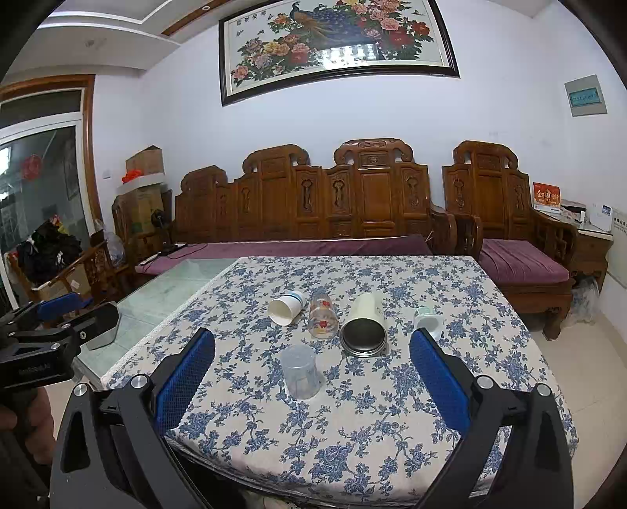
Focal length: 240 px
How wide is the white paper cup near (287, 307) from the gripper's point of view? Measure in mm.
Answer: 61 mm
Give the true size of the white paper cup near (287, 307) along its longest axis. Measure in mm.
Answer: 99 mm
how far away is the white paper cup near (287, 307) from the camera in this shot
Measure in mm.
Answer: 558 mm
